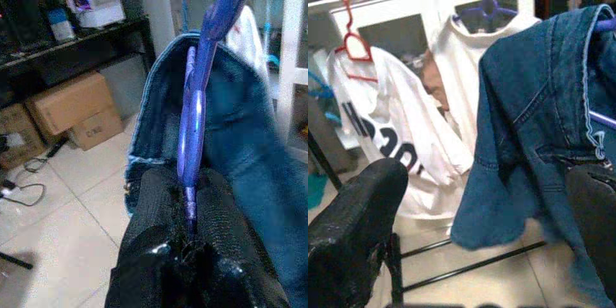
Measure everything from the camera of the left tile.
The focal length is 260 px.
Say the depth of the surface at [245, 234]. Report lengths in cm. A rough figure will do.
6 cm
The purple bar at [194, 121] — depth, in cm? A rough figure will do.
8 cm
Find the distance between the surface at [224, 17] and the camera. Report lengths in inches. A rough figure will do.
3 in
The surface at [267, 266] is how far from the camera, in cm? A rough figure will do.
6 cm
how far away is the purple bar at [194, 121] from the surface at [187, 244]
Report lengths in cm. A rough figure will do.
4 cm
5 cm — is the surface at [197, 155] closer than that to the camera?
no
